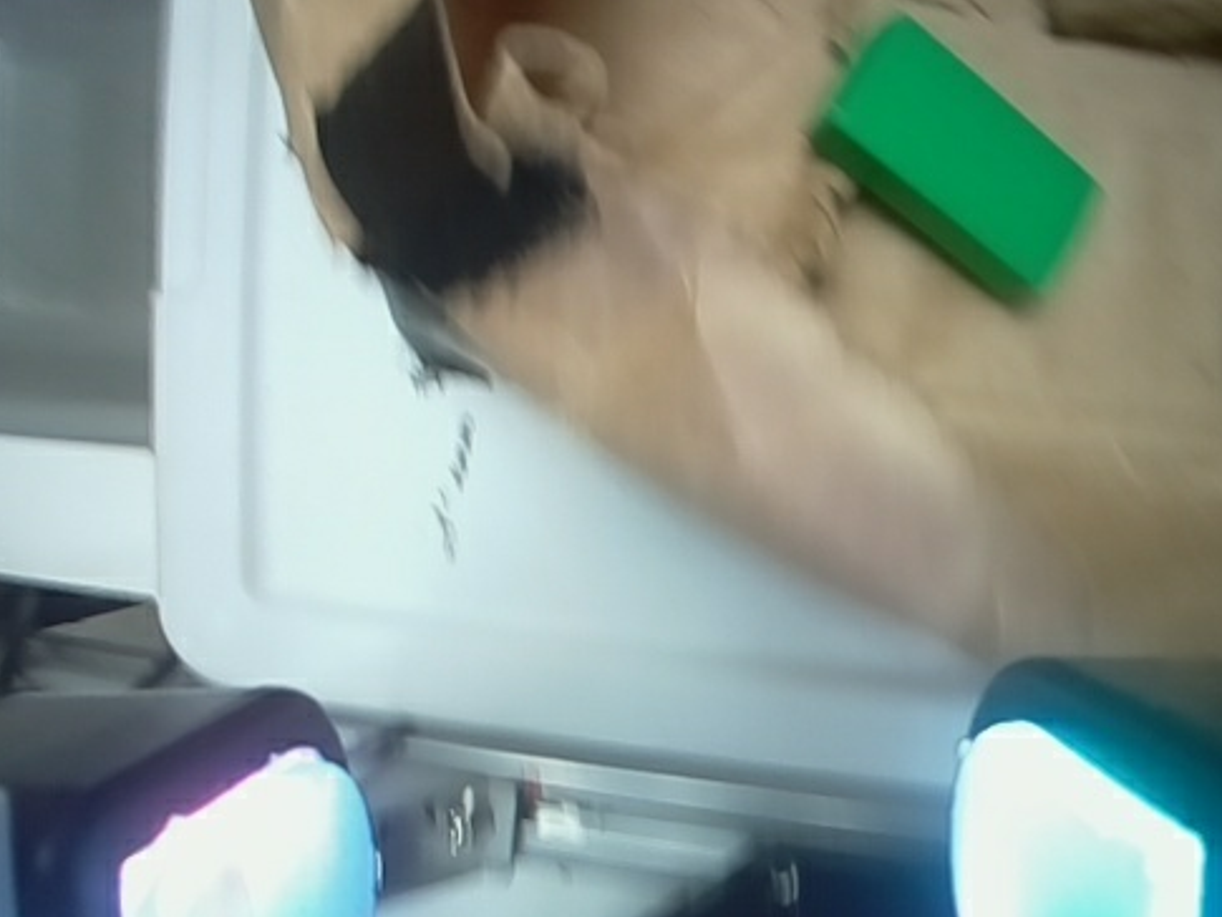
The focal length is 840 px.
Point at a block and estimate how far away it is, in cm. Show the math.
Position in the image: (913, 127)
Opposite edges: (847, 71), (1067, 252)
Size in the image = √((1067 - 847)² + (252 - 71)²) = 285 px
Actual size ≈ 6.1 cm
Distance = focal length × actual size / size in the image = 840 × 6.1 / 285 = 18.0 cm
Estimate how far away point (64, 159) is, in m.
0.299
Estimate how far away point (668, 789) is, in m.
0.213
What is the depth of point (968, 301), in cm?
19.1
